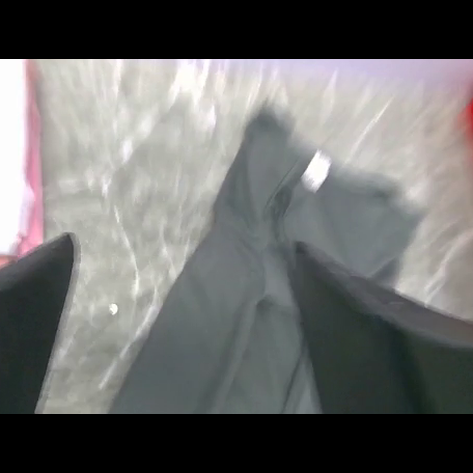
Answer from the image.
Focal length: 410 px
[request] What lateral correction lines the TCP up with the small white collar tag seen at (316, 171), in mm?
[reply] right: 144 mm
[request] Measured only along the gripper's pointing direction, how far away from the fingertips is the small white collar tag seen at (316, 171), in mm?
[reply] around 256 mm
